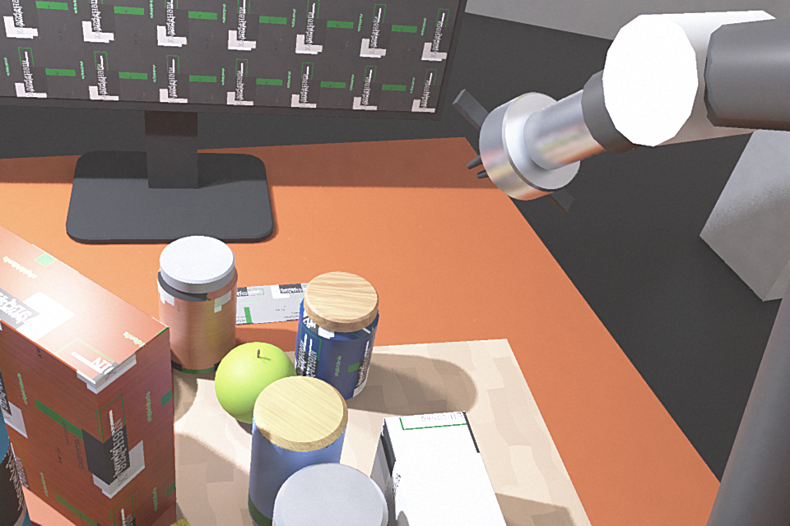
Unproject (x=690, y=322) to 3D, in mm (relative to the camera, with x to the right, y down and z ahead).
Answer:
(773, 156, 2012)

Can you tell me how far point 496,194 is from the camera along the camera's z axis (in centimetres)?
101.0

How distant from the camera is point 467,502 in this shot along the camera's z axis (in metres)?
0.532

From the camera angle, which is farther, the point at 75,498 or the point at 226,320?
the point at 226,320

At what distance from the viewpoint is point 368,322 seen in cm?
64.9

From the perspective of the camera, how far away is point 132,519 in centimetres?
55.1

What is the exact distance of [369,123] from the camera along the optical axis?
2.537 metres

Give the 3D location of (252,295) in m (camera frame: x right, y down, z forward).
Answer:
(-0.147, 0.033, 0.791)

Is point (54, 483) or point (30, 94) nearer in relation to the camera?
point (54, 483)

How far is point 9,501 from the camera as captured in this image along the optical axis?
19.72 inches

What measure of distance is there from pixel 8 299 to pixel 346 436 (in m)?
0.308

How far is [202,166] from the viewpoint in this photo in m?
0.936

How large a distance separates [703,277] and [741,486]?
188.2cm

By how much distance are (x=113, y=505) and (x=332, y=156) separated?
594 millimetres

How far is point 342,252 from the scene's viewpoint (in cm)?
86.8

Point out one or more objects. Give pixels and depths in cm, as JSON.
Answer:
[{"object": "jar", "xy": [337, 331], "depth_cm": 64.1}, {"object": "card", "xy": [269, 303], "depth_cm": 78.6}]

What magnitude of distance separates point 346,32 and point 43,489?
1.683 feet

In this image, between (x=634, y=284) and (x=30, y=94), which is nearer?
(x=30, y=94)
